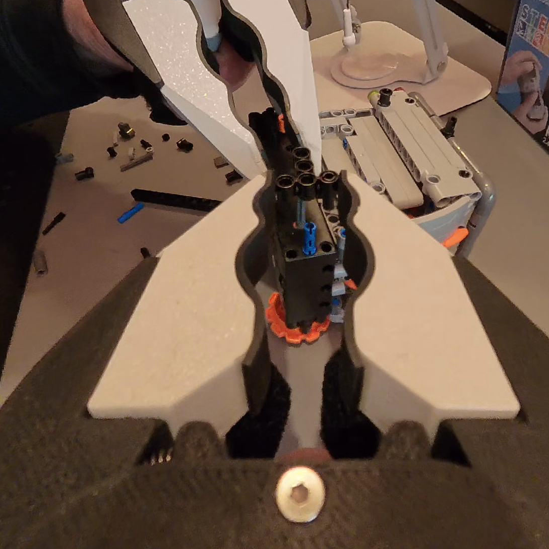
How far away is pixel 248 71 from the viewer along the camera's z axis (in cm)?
21.9

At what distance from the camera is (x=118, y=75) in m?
0.27

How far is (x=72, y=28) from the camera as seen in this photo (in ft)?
0.79

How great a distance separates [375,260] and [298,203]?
0.07 metres

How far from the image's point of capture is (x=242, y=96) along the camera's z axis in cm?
43.8

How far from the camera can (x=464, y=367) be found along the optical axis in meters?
0.07

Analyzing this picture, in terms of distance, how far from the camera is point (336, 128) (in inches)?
8.32

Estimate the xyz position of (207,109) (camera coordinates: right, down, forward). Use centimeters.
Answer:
(-2.7, -6.9, 16.0)

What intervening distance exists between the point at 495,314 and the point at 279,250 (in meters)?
0.11

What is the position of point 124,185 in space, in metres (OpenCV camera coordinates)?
(-0.138, -0.086, 0.381)

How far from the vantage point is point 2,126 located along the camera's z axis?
34.3 cm

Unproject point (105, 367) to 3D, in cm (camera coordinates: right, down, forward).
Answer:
(-2.8, 1.5, 7.4)

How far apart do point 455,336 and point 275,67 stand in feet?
0.44

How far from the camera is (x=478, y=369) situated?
69 mm

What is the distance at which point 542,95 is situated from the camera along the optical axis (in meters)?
0.29
